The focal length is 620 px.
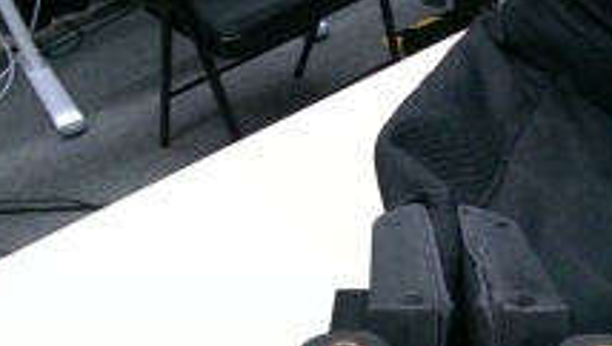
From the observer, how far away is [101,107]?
69.24 inches

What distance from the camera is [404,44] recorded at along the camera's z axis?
1.605 meters

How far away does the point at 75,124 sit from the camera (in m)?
1.662

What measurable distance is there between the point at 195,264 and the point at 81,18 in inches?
76.43

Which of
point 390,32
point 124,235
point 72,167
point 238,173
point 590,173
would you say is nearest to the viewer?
point 590,173

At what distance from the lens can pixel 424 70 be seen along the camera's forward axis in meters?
0.514

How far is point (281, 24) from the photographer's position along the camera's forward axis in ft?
3.823

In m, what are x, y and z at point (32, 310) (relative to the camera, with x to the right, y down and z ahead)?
(-0.153, 0.079, 0.368)

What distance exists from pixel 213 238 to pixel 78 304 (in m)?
0.083

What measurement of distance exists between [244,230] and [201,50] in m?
0.784

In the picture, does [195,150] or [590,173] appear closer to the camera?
[590,173]

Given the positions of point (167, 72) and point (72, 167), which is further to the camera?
point (72, 167)

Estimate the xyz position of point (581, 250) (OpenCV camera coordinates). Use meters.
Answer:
(0.078, 0.022, 0.166)

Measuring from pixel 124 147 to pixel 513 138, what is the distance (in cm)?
149.1

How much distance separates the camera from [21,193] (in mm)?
1506

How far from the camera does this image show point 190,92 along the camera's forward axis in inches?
68.99

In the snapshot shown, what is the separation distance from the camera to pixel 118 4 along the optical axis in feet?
7.163

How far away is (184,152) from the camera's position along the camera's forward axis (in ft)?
5.061

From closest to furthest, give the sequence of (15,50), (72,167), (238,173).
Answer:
1. (238,173)
2. (72,167)
3. (15,50)

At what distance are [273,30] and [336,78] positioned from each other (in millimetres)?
586

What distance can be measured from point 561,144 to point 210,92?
1602 mm

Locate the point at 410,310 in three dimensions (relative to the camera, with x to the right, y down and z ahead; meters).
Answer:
(0.013, 0.018, 0.077)

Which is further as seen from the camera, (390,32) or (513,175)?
(390,32)
